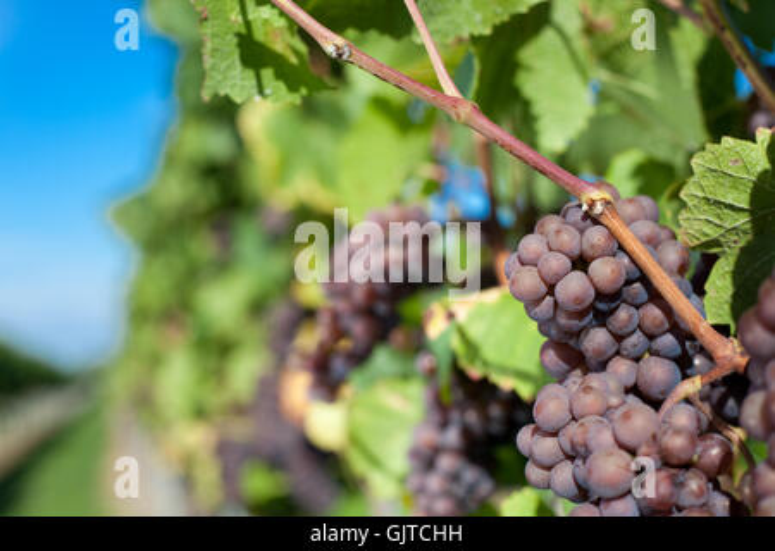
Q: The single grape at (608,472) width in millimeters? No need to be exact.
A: 18 mm or so.
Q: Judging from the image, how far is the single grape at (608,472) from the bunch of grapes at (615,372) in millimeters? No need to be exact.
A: Somewhere around 45 mm.
